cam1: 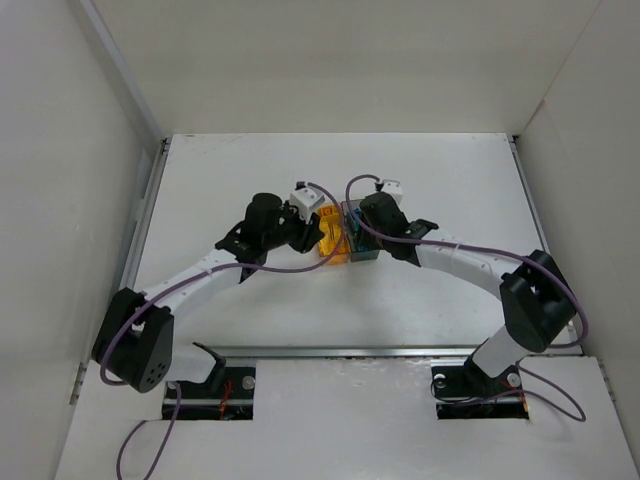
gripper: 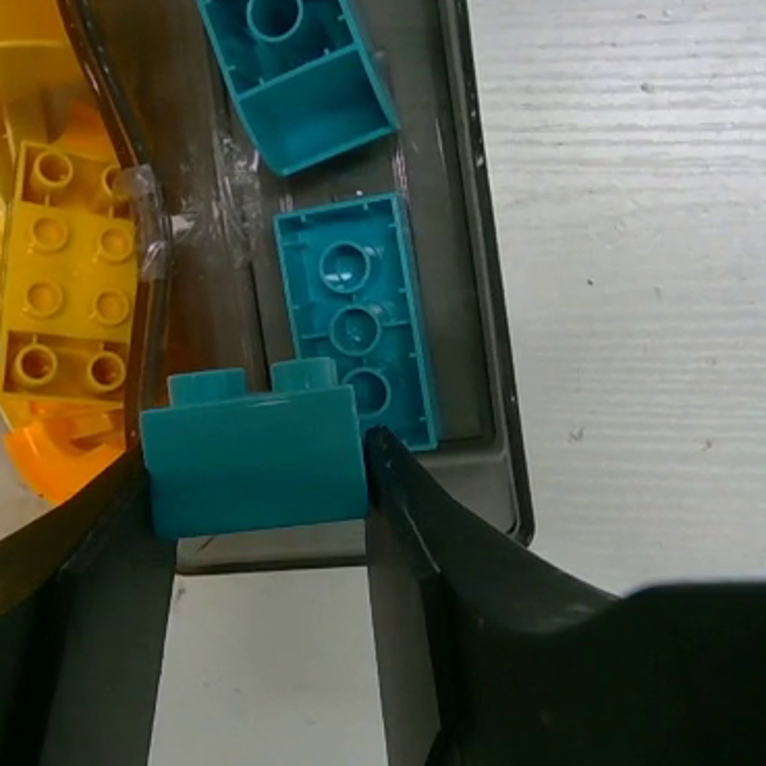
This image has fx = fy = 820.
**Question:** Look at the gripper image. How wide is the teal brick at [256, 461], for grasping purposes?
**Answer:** 2.1 cm

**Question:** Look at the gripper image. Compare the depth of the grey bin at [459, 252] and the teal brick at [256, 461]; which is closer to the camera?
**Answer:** the teal brick

